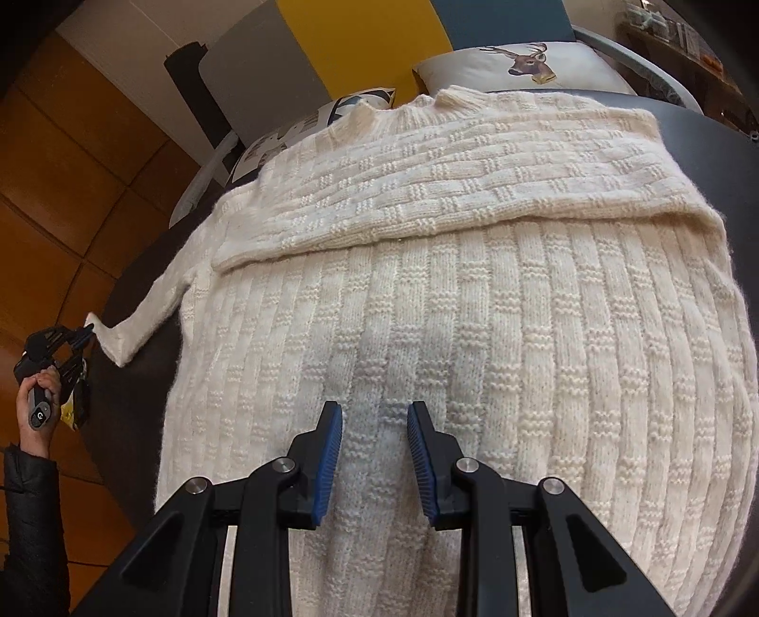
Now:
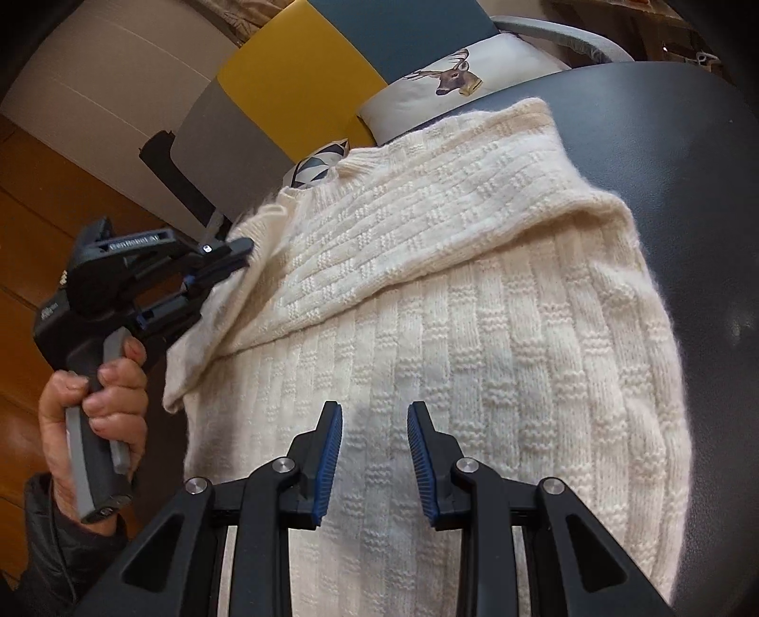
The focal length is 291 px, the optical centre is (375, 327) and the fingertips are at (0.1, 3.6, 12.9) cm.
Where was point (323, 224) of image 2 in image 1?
[429, 139]
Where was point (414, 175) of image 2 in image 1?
[539, 127]
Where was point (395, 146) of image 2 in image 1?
[506, 97]
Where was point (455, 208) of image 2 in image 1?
[594, 169]
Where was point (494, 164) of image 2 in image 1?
[625, 149]
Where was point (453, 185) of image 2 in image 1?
[586, 151]
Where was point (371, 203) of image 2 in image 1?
[494, 135]
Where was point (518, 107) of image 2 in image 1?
[638, 112]
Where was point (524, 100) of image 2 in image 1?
[640, 109]
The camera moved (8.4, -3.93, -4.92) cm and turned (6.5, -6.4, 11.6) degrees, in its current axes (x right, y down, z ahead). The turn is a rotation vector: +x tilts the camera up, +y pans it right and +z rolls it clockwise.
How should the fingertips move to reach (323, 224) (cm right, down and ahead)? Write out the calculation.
In image 1: (429, 139)
Lens distortion: noticeable, but triangulation still works here
Without the rotation = (429, 139) rotated by (-6.5, 6.4, -11.6) degrees = (424, 170)
Parallax in x = 424 − 323 = 101 px
Pixels from centre = 424 − 375 = 49 px
Depth = (focal length × move right − pixels from centre × move ahead) ÷ parallax = (291 × 8.4 − 49 × (-4.92)) ÷ 101 = (2444.4 − (-241.08)) ÷ 101 = 2685.48 ÷ 101 = 26.6 cm
Right of the camera ≈ -5.0 cm
Down from the camera ≈ -10.0 cm
From the fingertips = (right, down, depth) − fingertips = (-5.0, -10.0, 26.6) − (0.1, 3.6, 12.9) = (-5.1, -13.6, 13.7) cm
Between the fingers? no
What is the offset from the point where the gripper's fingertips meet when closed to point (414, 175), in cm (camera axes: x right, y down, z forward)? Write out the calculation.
In image 1: (539, 127)
Lens distortion: too large to triangulate
Depth ≈ 21.5 cm
Right of the camera ≈ 3.2 cm
Down from the camera ≈ -12.5 cm
From the fingertips = (right, down, depth) − fingertips = (3.2, -12.5, 21.5) − (0.1, 3.6, 12.9) = (3.1, -16.1, 8.6) cm
Between the fingers? no
